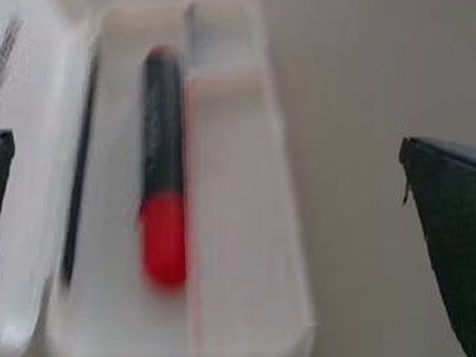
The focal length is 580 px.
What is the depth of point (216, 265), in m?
0.203
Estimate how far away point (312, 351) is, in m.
0.173
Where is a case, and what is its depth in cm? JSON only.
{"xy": [5, 25], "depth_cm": 25.1}
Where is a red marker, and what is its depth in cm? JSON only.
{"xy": [162, 199], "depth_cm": 22.1}
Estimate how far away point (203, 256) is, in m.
0.208
